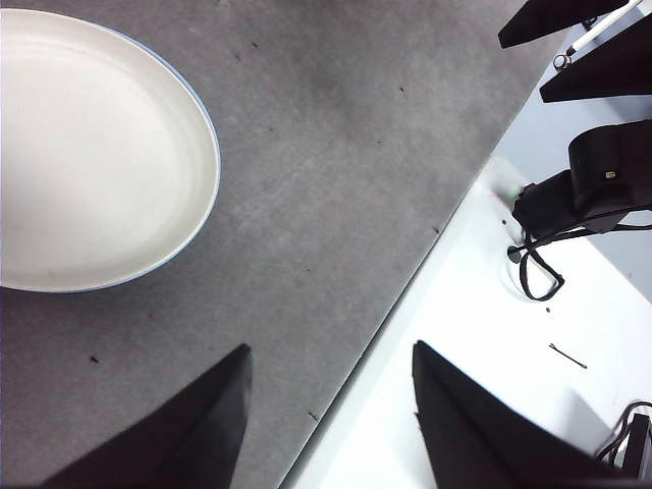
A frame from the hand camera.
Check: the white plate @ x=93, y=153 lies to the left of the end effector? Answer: Yep
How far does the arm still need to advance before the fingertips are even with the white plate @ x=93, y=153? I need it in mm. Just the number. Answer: 224
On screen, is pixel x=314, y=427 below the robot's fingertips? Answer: Yep
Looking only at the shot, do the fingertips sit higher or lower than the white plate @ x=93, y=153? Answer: Lower
